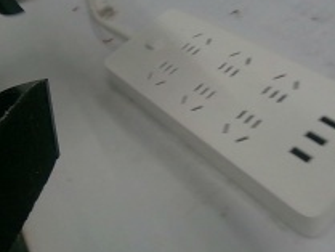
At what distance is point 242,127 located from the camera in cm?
22.2

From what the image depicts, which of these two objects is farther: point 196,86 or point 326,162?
point 196,86

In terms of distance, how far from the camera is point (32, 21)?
45.2 cm

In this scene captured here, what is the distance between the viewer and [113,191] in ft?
0.851

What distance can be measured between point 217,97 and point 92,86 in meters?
0.145

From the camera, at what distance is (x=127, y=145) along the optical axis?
28.1cm

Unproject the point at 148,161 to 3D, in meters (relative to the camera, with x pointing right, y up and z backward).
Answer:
(-0.014, -0.027, -0.266)

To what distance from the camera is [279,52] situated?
0.291 m

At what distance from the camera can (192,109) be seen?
243mm

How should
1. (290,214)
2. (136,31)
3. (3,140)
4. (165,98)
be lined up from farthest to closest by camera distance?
(136,31)
(165,98)
(290,214)
(3,140)

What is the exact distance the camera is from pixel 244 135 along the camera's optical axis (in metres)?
0.218

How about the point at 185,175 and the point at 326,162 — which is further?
the point at 185,175

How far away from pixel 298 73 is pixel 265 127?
49 mm

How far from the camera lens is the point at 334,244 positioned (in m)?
0.194

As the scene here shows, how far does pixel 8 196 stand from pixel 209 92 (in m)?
0.186

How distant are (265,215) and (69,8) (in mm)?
360

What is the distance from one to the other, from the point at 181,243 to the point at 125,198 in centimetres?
5.5

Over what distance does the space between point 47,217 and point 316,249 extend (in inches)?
7.32

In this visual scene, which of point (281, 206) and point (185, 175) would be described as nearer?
point (281, 206)

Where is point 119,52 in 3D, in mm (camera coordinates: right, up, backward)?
(-42, 65, -307)

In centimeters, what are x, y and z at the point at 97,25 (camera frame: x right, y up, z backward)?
(-8.1, 11.7, -40.0)

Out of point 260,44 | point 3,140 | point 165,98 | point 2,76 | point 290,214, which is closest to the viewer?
point 3,140

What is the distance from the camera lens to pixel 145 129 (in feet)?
0.936
